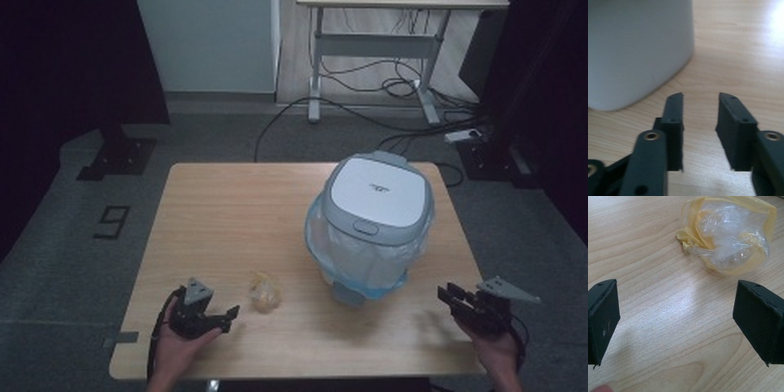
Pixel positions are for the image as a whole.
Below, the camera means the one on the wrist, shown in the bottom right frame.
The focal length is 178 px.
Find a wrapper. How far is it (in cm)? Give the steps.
Location: (731, 234)
Opposite edges: (676, 236), (771, 236)
Size in the image = 771 − 676 = 95 px
True size ≈ 8.3 cm
Depth = focal length × true size / size in the image = 178 × 8.3 / 95 = 15.6 cm
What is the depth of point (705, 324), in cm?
13.7
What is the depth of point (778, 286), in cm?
16.0
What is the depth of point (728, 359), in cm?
12.5
